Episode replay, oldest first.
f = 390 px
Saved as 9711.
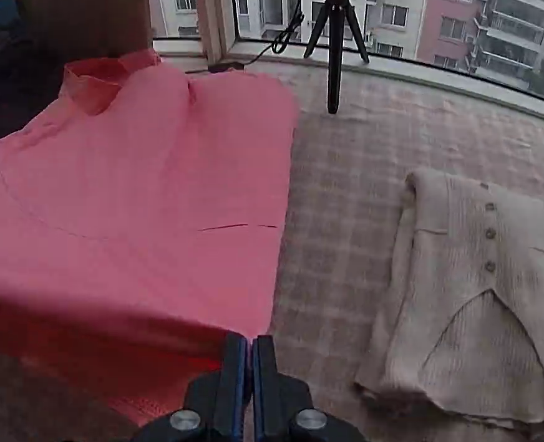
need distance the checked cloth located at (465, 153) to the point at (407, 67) around 22.2cm
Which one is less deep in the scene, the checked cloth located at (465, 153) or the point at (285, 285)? the point at (285, 285)
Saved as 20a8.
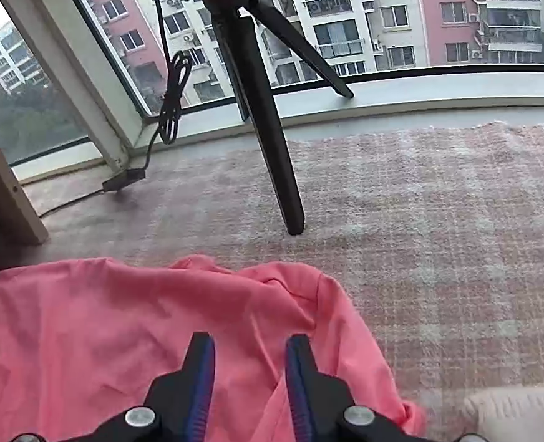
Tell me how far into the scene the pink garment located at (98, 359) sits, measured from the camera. around 24.5cm
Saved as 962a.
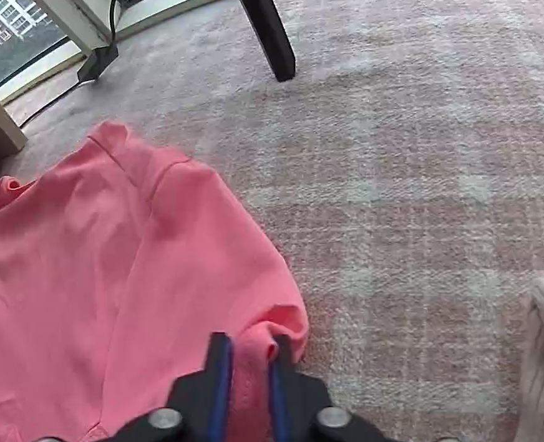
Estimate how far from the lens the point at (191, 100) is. around 24.4cm
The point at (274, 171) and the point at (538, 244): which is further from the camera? the point at (274, 171)
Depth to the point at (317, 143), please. around 18.2cm
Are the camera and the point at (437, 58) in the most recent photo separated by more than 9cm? yes
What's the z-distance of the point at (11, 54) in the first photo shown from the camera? around 47.0cm
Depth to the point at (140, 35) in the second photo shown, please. around 39.2cm
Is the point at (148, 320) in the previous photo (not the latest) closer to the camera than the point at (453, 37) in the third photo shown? no
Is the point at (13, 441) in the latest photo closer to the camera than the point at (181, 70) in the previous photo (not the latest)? yes
